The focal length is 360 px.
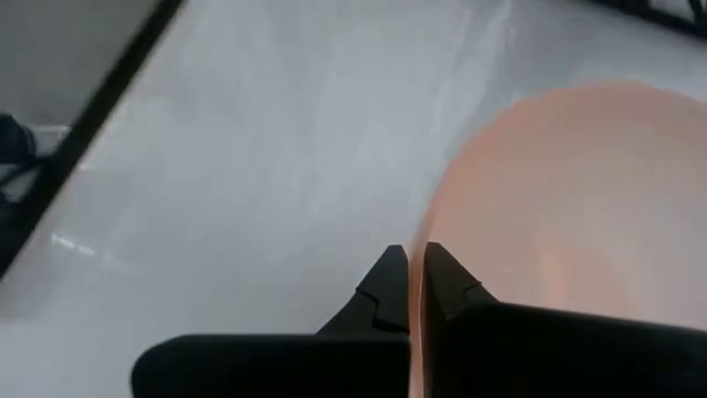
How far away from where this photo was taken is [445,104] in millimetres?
292

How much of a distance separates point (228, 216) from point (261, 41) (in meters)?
0.161

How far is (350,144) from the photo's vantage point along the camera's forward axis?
280mm

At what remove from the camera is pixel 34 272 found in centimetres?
24.8

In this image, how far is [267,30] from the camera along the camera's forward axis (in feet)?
1.034

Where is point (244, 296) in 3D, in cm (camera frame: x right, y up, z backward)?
(-7.5, -6.5, -24.2)

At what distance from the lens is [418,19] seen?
1.048ft

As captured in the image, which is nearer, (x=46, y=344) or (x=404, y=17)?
(x=46, y=344)

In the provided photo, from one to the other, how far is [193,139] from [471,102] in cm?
22.8

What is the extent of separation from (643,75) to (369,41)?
0.245m

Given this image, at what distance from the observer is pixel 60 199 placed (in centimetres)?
26.4

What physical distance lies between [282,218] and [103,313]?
5.32 inches

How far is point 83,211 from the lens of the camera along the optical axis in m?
0.263

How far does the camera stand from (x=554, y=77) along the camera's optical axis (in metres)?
0.306

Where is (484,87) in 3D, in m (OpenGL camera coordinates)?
(0.110, 0.095, -0.299)

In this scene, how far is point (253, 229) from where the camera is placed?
0.259 m

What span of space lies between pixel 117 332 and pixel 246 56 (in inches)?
9.23

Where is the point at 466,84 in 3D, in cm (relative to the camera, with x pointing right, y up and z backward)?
(9.5, 9.8, -29.9)

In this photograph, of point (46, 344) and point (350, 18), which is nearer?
point (46, 344)

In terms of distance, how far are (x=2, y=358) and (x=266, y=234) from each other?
0.183m
